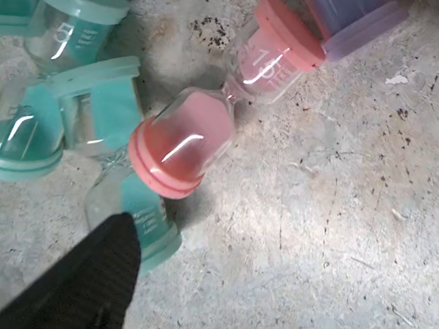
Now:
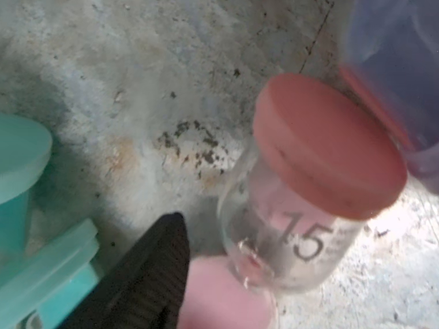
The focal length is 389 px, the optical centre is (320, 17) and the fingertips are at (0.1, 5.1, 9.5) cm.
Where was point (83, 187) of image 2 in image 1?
[136, 42]
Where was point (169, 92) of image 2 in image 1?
out of view
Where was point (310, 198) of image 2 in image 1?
[275, 41]
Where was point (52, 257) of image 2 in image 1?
[116, 62]
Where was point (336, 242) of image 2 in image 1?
[283, 72]
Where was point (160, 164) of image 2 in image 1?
[187, 39]
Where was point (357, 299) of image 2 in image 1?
[281, 146]
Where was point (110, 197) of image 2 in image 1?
[151, 51]
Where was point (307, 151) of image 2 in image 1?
[279, 21]
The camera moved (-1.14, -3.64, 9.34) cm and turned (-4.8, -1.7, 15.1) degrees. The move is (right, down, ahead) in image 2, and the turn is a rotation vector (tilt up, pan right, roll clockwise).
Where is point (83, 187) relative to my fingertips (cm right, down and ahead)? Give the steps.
In image 1: (136, 42)
Lens distortion: small
Without the rotation = (136, 42) rotated by (4.8, 1.7, -15.1) degrees = (159, 54)
Disparity in y = 54 - 187 = -133 px
Pixels from centre = 54 - 17 = 37 px
Depth = (focal length * move down - pixels from centre * move ahead) / disparity = (389 * (-3.64) - 37 * 9.34) / (-133) = (-1415.96 - 345.58) / (-133) = -1761.54 / (-133) = 13.2 cm
Right of the camera: about -8.0 cm
Down from the camera: about 5.5 cm
From the fingertips = (right, down, depth) - fingertips = (-8.0, 5.5, 13.2) - (0.1, 5.1, 9.5) = (-8.1, 0.4, 3.7) cm
Would the fingertips close on that exact spot? no
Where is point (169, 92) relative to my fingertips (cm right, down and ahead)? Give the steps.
In image 1: out of view, so can't triangulate
Depth by eye: about 13.2 cm
Right of the camera = (x - centre x) * depth / focal length = (169 - 320) * 13.2 / 389 = -5.1 cm
Down from the camera = (y - centre y) * depth / focal length = (92 - 17) * 13.2 / 389 = 2.5 cm
From the fingertips = (right, down, depth) - fingertips = (-5.1, 2.5, 13.2) - (0.1, 5.1, 9.5) = (-5.2, -2.6, 3.7) cm
Would the fingertips close on that exact spot? no
